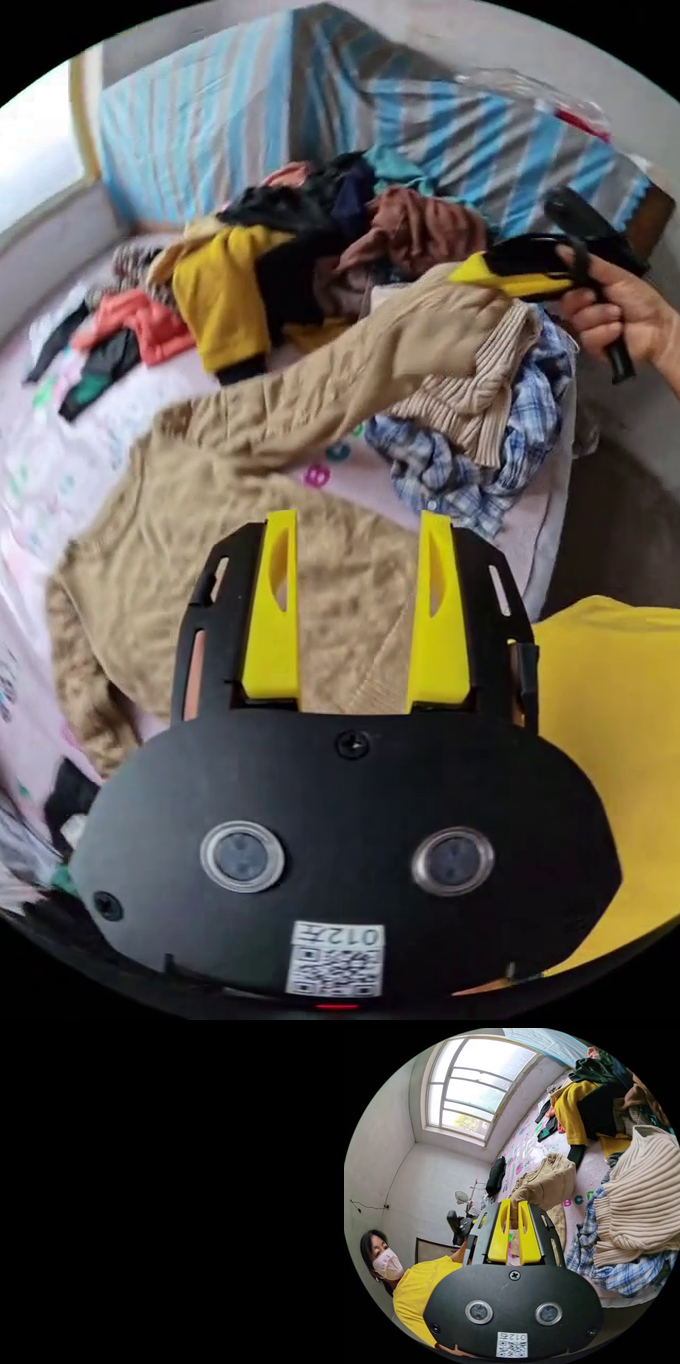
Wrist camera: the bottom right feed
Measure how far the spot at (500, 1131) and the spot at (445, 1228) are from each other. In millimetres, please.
3008 millimetres
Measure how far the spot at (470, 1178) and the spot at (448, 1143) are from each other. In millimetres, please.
1420 millimetres
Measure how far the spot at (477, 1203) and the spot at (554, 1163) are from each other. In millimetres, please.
2382 millimetres
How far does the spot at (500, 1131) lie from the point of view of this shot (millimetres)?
2216 millimetres
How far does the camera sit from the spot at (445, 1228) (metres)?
2.231 metres
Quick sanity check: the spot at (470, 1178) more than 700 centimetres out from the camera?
No
